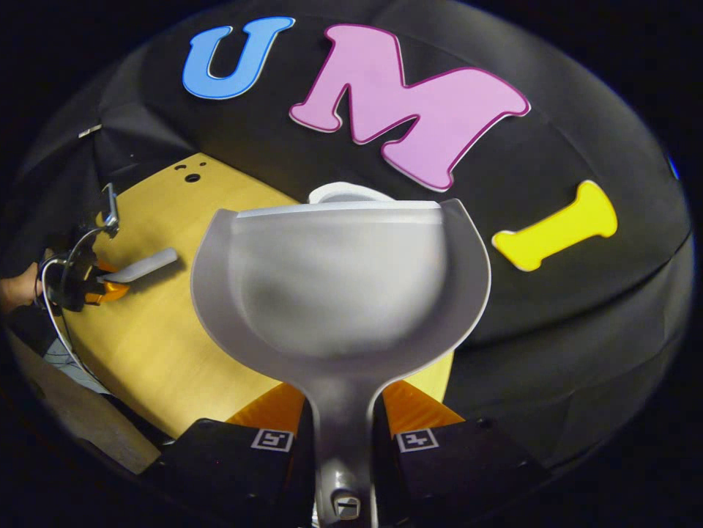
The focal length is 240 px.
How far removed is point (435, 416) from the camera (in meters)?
0.078

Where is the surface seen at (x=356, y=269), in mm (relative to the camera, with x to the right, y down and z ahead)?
(4, 5, 170)

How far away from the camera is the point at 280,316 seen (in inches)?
6.21

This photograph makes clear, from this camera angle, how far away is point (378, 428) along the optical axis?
0.248 ft

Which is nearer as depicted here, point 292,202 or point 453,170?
point 453,170

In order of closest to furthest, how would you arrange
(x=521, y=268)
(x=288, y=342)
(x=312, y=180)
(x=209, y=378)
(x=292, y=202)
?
1. (x=288, y=342)
2. (x=209, y=378)
3. (x=521, y=268)
4. (x=312, y=180)
5. (x=292, y=202)

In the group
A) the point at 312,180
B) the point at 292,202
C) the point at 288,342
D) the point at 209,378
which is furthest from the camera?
the point at 292,202

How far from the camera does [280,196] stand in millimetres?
671

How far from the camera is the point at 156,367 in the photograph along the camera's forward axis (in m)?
0.273

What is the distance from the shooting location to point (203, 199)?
21.57 inches

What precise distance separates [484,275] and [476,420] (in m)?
0.103

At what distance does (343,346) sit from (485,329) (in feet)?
2.232

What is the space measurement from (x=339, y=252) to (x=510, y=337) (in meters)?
0.690

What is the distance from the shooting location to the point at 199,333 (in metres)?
0.358

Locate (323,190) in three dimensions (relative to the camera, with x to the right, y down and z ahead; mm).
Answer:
(-46, -138, 366)

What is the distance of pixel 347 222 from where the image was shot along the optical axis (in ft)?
0.581

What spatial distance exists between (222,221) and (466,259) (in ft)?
0.632

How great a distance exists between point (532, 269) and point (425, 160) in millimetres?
362

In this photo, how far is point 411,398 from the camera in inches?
3.84

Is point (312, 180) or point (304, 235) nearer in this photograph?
point (304, 235)

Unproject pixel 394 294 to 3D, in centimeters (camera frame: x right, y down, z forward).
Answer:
(3.1, 2.5, 16.5)

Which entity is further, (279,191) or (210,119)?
(279,191)

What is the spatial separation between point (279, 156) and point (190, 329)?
490mm
